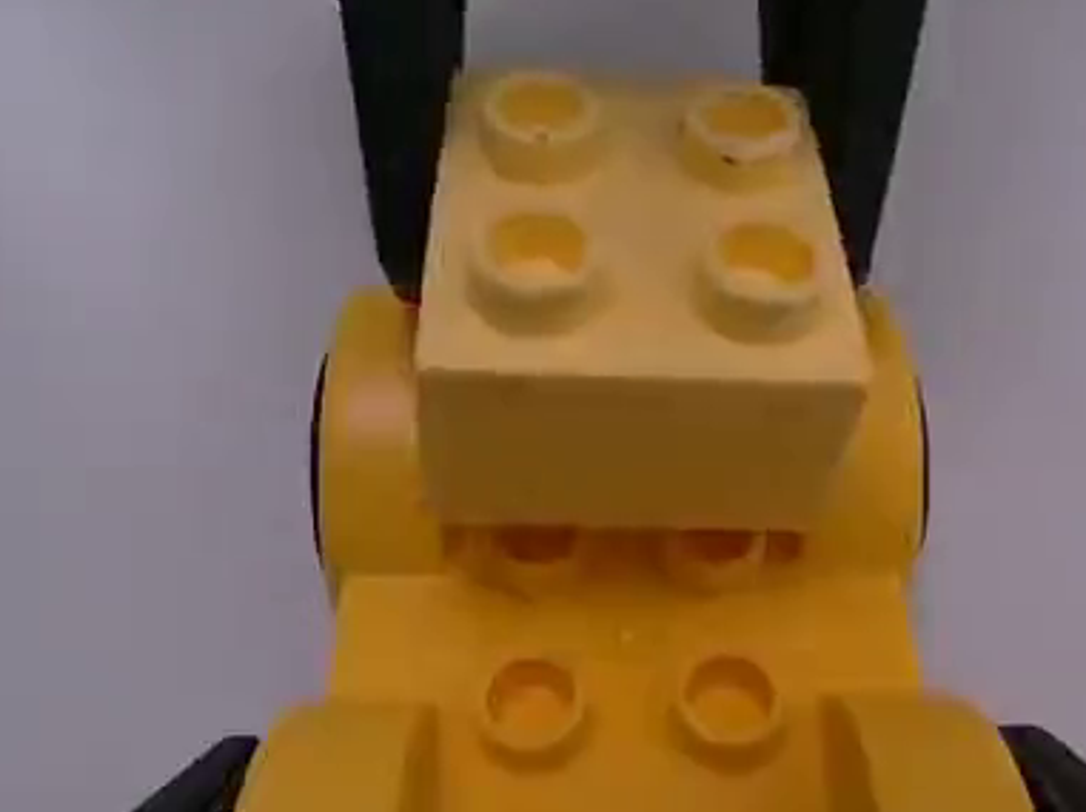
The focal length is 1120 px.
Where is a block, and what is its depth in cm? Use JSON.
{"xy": [639, 349], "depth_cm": 8.1}
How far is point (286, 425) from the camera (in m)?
0.141
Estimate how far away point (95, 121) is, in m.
0.184
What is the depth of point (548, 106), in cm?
9.6
